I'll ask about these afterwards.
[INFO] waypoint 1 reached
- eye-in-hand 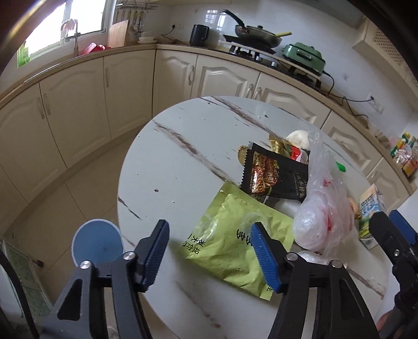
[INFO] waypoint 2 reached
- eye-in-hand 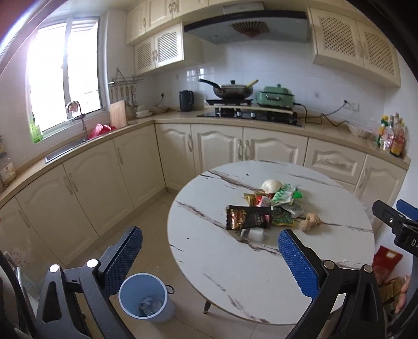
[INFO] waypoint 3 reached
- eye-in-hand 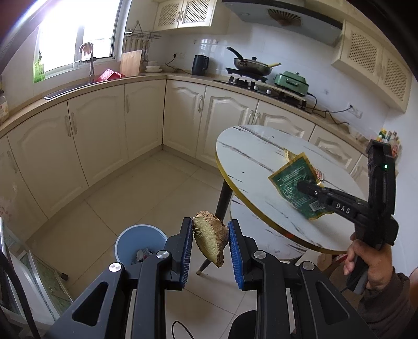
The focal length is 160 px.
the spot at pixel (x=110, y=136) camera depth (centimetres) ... 105.7
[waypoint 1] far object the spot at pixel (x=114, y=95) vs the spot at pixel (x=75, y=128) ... spot at pixel (x=114, y=95)
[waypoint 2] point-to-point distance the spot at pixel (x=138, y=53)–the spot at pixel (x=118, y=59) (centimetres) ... 26.2
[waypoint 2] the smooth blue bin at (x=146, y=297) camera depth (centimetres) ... 76.1
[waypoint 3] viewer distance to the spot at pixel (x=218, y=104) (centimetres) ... 124.0
